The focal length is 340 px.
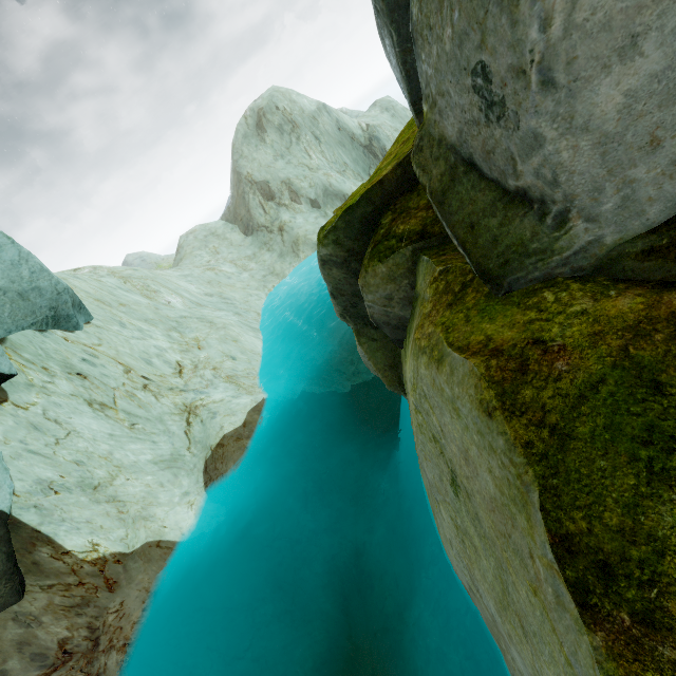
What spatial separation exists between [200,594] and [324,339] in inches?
686

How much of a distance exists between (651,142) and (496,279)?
144cm

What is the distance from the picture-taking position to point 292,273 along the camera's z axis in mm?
30656

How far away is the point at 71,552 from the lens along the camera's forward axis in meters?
11.5

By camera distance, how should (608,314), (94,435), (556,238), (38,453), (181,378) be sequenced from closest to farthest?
(608,314) < (556,238) < (38,453) < (94,435) < (181,378)

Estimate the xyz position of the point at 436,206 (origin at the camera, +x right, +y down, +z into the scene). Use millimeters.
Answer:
(1120, -1492, 3834)

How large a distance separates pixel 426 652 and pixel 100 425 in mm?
13921

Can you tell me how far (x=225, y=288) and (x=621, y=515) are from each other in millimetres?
28861

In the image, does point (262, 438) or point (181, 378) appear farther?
point (181, 378)

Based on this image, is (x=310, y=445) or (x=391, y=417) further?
(x=391, y=417)

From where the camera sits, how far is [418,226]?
606cm

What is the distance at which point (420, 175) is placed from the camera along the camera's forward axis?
3.94 metres

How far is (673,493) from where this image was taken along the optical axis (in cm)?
200

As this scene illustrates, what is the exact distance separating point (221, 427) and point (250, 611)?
22.3ft

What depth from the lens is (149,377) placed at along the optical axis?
16.1 metres

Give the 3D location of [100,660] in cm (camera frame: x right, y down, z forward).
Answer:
(-716, 974, 1020)

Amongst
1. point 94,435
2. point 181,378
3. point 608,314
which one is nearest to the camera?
point 608,314

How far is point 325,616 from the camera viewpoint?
37.4ft

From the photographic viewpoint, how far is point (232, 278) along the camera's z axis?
2998 centimetres

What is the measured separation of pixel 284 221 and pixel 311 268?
237 inches

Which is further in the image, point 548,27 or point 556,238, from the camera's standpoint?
point 556,238

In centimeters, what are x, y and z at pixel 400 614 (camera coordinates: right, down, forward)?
(191, 838, 1025)

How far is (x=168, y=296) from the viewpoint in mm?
21953
